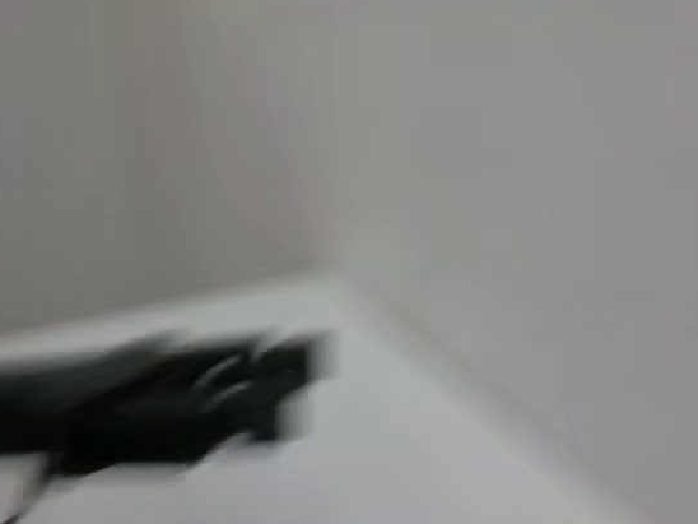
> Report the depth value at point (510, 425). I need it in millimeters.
522 millimetres
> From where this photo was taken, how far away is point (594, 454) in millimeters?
454 millimetres
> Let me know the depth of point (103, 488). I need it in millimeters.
479 millimetres
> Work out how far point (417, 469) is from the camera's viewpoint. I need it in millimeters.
497 millimetres
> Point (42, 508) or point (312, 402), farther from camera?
point (312, 402)
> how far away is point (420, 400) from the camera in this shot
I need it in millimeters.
567 millimetres
